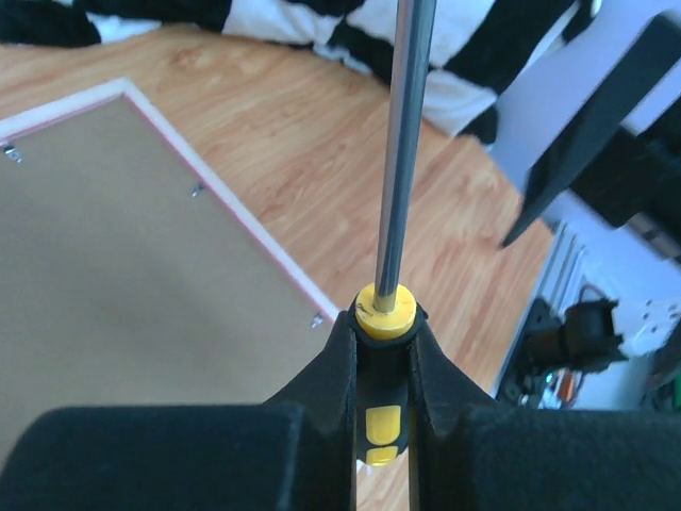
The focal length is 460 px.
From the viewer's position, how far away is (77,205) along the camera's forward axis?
1.360ft

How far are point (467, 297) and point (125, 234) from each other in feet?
1.42

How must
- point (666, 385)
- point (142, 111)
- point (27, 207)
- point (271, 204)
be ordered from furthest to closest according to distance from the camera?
point (666, 385) > point (271, 204) > point (142, 111) > point (27, 207)

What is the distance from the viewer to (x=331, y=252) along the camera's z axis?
1.785 feet

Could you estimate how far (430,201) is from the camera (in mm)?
668

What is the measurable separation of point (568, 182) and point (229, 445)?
0.21 metres

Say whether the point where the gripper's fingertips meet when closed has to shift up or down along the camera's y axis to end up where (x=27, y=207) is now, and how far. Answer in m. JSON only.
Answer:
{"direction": "up", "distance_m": 0.059}

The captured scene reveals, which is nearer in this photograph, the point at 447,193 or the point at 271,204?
the point at 271,204

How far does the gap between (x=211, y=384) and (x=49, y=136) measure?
25.6 centimetres

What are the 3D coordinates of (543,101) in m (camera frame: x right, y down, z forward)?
(0.341, -0.259, 0.741)

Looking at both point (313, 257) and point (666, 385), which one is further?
point (666, 385)

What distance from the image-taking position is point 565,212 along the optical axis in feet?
2.76

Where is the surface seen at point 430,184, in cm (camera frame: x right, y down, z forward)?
(13.6, -10.6, 68.1)

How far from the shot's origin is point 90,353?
379 mm

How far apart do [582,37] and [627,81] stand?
570 millimetres

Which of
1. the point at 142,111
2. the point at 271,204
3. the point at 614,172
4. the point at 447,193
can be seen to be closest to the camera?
the point at 614,172

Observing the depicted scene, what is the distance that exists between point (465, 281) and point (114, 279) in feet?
1.45

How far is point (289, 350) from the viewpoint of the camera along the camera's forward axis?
46.3 cm

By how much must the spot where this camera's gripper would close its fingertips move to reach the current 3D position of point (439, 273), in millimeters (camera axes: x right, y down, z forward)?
(123, 4, 476)

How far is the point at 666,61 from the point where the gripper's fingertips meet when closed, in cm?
16.8

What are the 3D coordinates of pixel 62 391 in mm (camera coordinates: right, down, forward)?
(-205, 101, 362)

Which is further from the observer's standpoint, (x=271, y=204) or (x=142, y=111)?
(x=271, y=204)

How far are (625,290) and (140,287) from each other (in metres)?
0.86

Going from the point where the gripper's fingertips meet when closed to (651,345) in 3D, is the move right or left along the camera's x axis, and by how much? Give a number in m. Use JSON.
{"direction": "right", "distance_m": 0.355}

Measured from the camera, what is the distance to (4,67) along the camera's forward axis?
0.44 meters

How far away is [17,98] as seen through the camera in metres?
0.43

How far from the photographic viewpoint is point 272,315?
0.47 m
